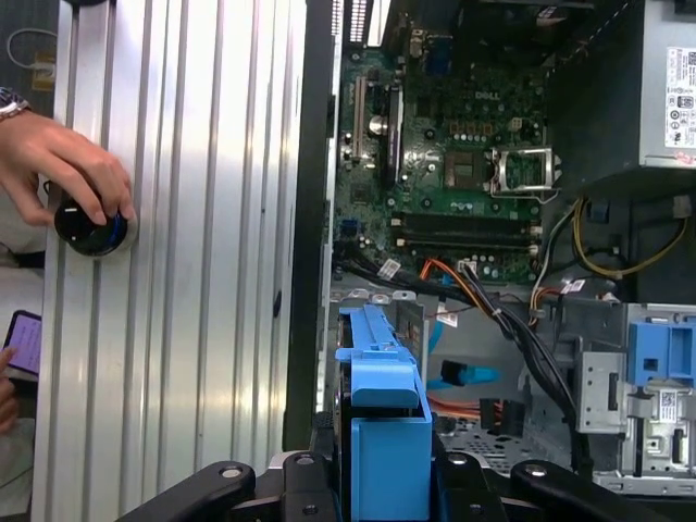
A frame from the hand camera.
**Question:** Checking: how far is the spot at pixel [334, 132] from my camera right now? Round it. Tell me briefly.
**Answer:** 31 cm.

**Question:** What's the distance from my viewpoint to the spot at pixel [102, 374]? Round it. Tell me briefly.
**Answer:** The spot at pixel [102, 374] sits about 47 cm away.

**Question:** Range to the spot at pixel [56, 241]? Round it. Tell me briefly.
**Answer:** Somewhere near 47 cm.

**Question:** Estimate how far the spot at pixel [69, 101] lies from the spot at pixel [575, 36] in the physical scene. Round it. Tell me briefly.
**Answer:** Estimated: 53 cm.

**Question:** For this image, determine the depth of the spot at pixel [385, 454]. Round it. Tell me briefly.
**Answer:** Somewhere near 11 cm.

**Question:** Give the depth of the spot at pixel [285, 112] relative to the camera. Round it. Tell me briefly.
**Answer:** 48 cm, roughly.

